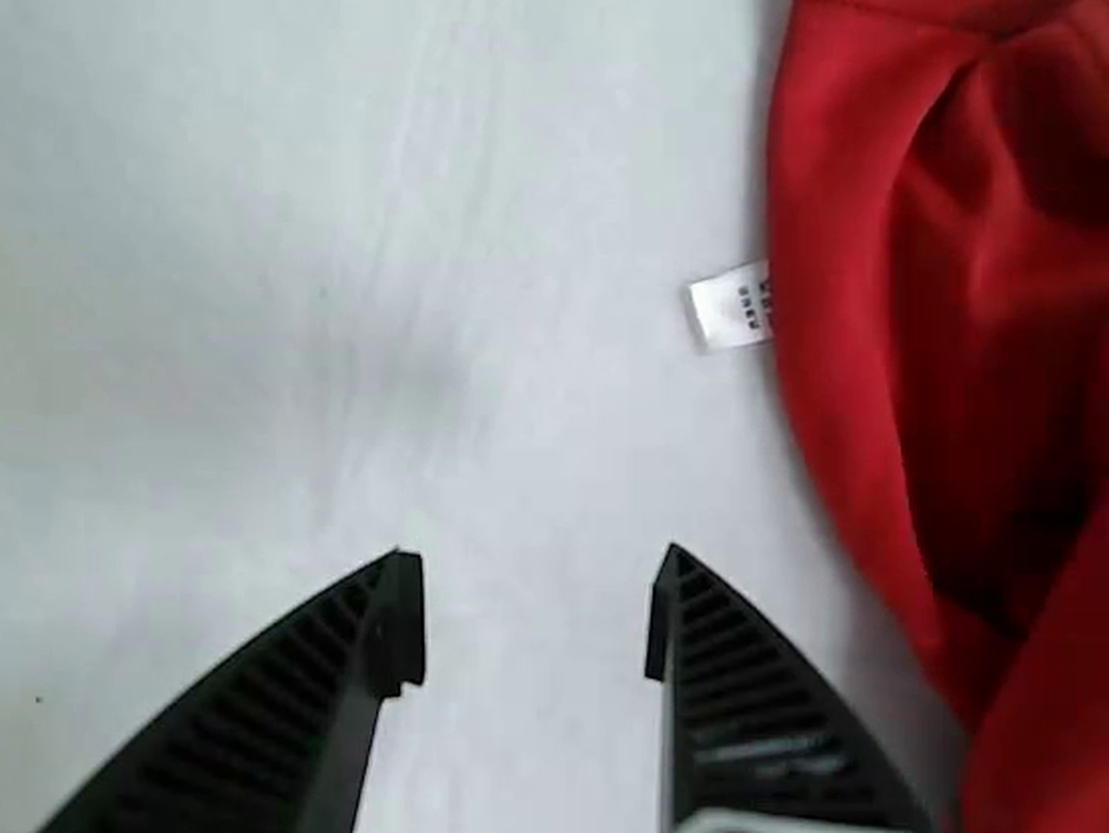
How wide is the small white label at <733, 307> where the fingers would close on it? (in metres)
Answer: 0.016m.
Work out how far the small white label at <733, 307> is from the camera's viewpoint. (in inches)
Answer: 7.3in.
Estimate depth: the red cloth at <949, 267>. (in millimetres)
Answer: 180mm.
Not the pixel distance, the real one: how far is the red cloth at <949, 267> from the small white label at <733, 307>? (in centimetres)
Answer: 4.2cm.
